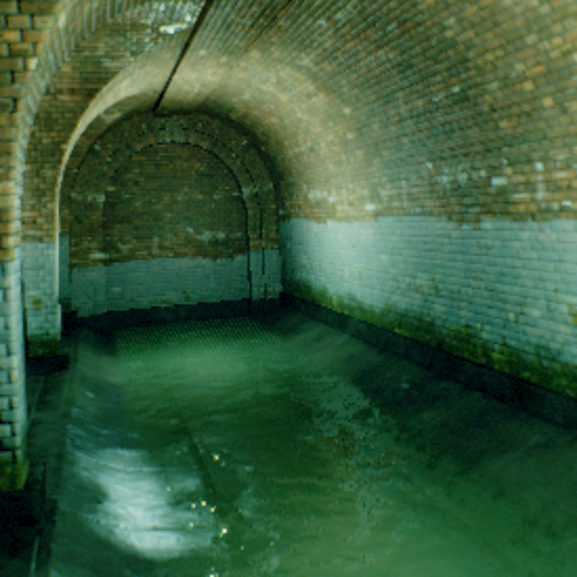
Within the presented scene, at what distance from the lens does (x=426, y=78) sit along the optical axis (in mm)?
7164

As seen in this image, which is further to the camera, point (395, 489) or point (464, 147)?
point (464, 147)

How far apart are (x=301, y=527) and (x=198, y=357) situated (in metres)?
6.91

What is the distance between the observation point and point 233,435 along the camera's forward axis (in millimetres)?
7924

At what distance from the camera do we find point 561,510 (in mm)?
5212

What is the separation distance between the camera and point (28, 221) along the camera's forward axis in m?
9.24

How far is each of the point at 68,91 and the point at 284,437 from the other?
203 inches

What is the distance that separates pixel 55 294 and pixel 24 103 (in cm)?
546

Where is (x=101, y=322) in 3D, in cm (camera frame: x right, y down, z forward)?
(-397, 63, 1435)

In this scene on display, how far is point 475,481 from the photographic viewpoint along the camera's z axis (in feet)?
19.4

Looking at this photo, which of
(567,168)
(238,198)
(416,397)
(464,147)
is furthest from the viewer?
(238,198)

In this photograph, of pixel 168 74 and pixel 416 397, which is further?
pixel 168 74

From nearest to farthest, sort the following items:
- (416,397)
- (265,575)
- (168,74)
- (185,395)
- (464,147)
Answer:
(265,575) → (464,147) → (416,397) → (185,395) → (168,74)

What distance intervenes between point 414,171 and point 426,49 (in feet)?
6.40

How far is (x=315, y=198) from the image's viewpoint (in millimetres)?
12328

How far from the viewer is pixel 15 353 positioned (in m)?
4.70

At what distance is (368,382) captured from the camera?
29.5 feet

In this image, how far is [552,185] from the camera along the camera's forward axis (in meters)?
5.98

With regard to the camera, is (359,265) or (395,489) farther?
(359,265)

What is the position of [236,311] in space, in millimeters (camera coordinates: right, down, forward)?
(-1203, 439, 15426)

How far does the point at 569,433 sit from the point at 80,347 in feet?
26.2

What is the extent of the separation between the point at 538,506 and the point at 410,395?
284 centimetres

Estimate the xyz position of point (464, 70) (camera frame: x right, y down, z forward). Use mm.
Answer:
(1755, -2198, 6502)
